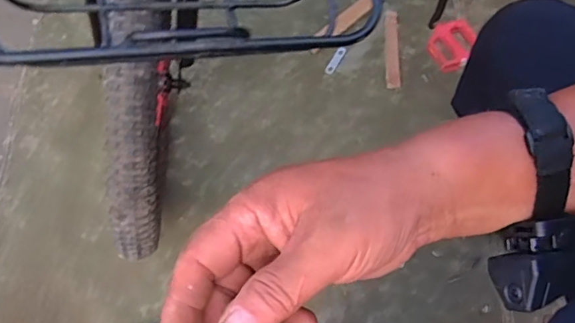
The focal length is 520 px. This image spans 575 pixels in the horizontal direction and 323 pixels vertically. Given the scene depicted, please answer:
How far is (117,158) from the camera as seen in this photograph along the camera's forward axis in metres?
0.57

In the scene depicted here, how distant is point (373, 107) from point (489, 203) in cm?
73.7

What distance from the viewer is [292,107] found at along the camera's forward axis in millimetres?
1020

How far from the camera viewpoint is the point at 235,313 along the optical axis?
232mm

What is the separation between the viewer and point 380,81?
3.315 ft

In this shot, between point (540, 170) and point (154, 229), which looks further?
point (154, 229)

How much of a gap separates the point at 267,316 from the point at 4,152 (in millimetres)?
994

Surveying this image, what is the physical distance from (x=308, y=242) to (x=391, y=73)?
82.9cm

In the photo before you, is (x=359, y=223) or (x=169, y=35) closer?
(x=359, y=223)

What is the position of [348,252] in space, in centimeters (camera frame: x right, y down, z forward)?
(2.8, 4.0, 22.9)

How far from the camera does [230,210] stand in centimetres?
25.5

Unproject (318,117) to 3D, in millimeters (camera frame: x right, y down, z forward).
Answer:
(64, -83, 1010)

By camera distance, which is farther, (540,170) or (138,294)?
(138,294)

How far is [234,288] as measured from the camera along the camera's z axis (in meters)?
0.27

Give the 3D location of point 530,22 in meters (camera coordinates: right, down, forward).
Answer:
(0.231, -0.132, 0.474)

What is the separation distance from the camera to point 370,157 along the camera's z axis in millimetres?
255

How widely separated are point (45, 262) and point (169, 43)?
781 millimetres

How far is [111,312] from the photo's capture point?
900 millimetres

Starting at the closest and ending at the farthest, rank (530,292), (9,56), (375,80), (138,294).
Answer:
1. (530,292)
2. (9,56)
3. (138,294)
4. (375,80)

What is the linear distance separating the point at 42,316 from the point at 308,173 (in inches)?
32.27

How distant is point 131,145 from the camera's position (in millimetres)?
567

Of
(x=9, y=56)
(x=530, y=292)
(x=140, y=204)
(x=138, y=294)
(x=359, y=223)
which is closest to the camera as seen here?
(x=359, y=223)

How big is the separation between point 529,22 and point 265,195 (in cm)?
35.9
